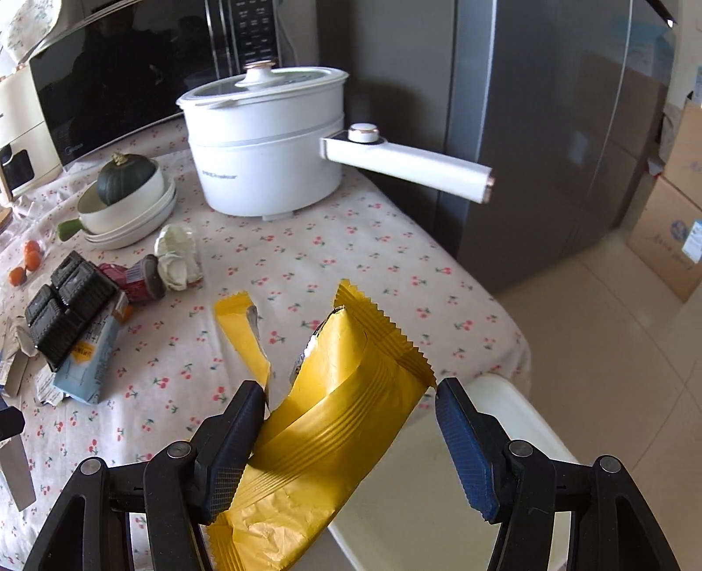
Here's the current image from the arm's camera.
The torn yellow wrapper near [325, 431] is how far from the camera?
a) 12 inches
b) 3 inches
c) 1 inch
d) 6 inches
b) 3 inches

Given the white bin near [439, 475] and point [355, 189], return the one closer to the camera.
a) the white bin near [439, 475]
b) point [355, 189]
a) the white bin near [439, 475]

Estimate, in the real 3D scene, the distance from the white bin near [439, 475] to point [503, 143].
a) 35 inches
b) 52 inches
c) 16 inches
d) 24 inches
c) 16 inches

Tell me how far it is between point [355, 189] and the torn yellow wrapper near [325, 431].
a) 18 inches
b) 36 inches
a) 18 inches

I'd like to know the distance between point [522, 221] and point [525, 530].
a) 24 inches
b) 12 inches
a) 24 inches

